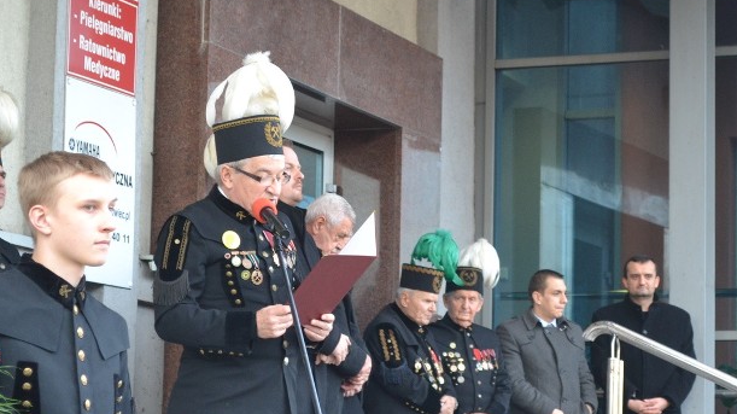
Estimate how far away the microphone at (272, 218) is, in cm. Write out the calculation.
Opposite edges: (252, 205), (289, 237)
Physical size across the view ≈ 12.4 cm
Apparent size = √((289 − 252)² + (237 − 205)²) = 49 px
Focal length ≈ 2980 px
Distance = focal length × physical size / apparent size = 2980 × 12.4 / 49 = 754.1 cm
